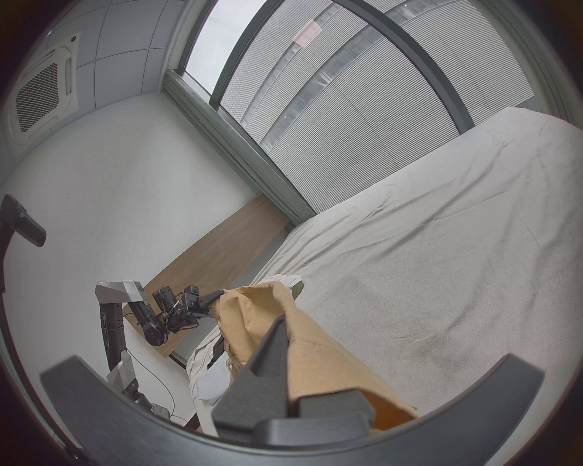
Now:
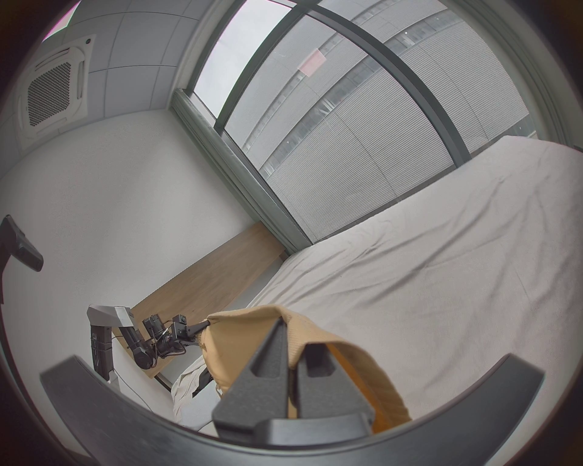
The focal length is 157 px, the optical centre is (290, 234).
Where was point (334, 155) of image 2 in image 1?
[335, 122]
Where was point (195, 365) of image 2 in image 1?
[208, 338]
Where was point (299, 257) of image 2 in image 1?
[305, 226]
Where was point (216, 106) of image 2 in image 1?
[209, 82]
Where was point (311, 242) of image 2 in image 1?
[316, 212]
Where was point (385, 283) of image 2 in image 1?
[395, 237]
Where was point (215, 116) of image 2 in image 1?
[209, 93]
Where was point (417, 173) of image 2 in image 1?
[420, 140]
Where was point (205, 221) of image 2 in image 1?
[208, 197]
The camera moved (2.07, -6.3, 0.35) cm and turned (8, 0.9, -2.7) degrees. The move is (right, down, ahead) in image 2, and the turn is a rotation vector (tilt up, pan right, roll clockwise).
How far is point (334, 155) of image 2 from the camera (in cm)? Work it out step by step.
Match in image 1: (335, 122)
Lens distortion: too large to triangulate
Depth by eye: about 107.0 cm
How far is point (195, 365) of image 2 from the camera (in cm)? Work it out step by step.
Match in image 1: (208, 338)
Lens distortion: too large to triangulate
Depth by eye: about 62.5 cm
